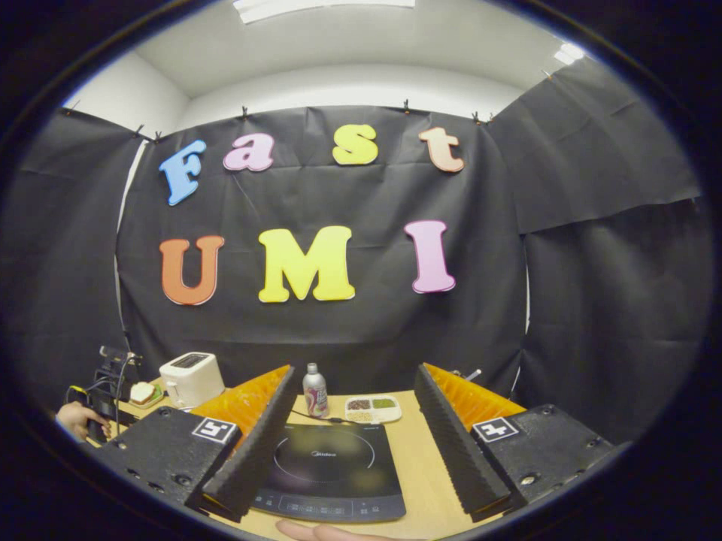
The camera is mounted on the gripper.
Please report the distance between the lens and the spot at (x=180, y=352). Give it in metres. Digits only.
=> 0.77
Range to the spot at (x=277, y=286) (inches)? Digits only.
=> 34
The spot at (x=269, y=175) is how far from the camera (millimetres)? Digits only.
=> 890
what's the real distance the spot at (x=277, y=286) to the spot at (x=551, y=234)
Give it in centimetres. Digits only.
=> 107
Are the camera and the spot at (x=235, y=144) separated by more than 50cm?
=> Yes
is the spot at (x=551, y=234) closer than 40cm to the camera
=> No
